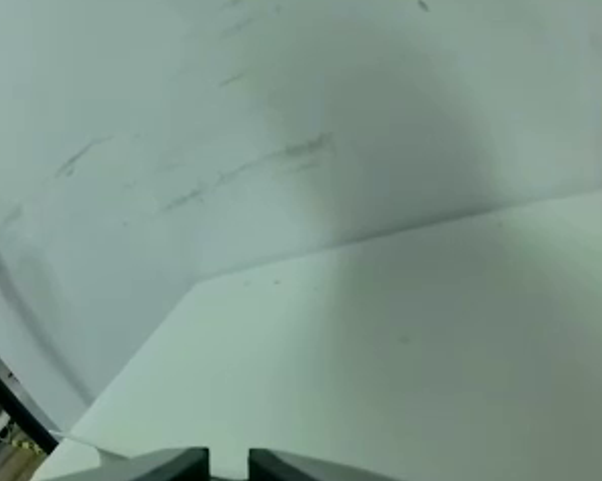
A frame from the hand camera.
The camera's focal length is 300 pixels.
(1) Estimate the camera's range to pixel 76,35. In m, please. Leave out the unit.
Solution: 0.378
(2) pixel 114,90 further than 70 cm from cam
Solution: No.
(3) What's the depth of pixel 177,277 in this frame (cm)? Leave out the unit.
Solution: 51.2
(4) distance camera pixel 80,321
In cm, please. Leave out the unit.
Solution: 61.5
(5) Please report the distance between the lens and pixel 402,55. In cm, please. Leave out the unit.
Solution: 35.2
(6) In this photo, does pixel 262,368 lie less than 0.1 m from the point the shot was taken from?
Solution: No.
